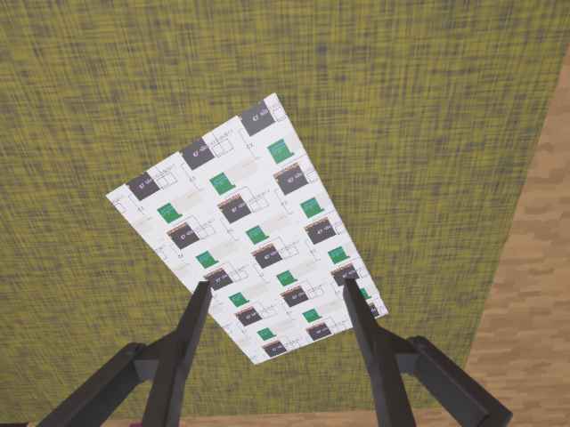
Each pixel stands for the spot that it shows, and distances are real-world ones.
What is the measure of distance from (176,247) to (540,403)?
103.06 inches

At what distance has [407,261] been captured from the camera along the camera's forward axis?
0.30 metres

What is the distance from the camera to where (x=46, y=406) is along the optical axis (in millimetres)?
412

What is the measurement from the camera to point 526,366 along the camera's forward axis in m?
1.63

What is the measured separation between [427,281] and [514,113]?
0.19m

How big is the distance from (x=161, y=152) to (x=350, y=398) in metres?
0.42

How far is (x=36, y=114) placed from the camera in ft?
0.79

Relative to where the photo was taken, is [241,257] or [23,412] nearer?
[241,257]

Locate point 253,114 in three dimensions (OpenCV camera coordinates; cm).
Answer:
(-2.4, -7.6, 21.0)

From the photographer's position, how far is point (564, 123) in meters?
1.05

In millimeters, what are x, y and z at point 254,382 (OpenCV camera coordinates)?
(-44, 243, 390)

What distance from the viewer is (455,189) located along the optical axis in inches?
10.57

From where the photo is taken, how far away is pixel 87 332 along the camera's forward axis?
348 mm

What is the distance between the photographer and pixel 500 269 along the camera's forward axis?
1.33 meters

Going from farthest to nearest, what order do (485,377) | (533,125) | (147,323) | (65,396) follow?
(485,377) → (65,396) → (147,323) → (533,125)

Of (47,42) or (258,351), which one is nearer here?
(47,42)

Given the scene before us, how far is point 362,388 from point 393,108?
0.38 m

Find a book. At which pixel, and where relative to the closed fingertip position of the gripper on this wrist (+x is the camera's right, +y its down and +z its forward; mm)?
[252, 232], offset (-26, -23, 106)
